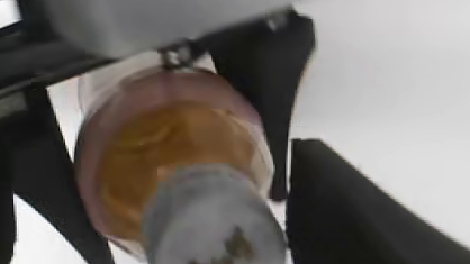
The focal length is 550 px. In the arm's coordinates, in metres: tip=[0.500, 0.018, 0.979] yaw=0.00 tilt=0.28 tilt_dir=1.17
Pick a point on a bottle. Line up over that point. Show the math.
Bottle: at (157, 147)
Where the gripper would land: (154, 186)
Error right in the picture: about 0.003 m
Error up in the picture: about 0.002 m
Picture right, in the arm's axes = (cos(yaw), sin(yaw)) = (cos(0.00), sin(0.00)) = (1.000, 0.000)
Picture up, in the arm's axes = (-sin(yaw), cos(yaw)) = (0.000, 1.000)
Move = error right * picture right + error up * picture up = 0.003 * (1.000, 0.000) + 0.002 * (0.000, 1.000) = (0.003, 0.002) m
New position = tip + move = (0.500, 0.018) + (0.003, 0.002) = (0.503, 0.020) m
Length of the move = sqrt(0.003^2 + 0.002^2) = 0.004 m
Already lined up (within 0.02 m)? 0.004 < 0.02, so yes
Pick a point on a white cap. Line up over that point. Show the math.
White cap: at (214, 254)
Where the gripper would land: (154, 186)
Error right in the picture: about 0.009 m
Error up in the picture: about -0.008 m
Picture right, in the arm's axes = (cos(yaw), sin(yaw)) = (cos(0.00), sin(0.00)) = (1.000, 0.000)
Picture up, in the arm's axes = (-sin(yaw), cos(yaw)) = (0.000, 1.000)
Move = error right * picture right + error up * picture up = 0.009 * (1.000, 0.000) + (-0.008) * (0.000, 1.000) = (0.009, -0.008) m
New position = tip + move = (0.500, 0.018) + (0.009, -0.008) = (0.509, 0.010) m
Length of the move = sqrt(0.009^2 + (-0.008)^2) = 0.012 m
Already lined up (within 0.02 m)? 0.012 < 0.02, so yes
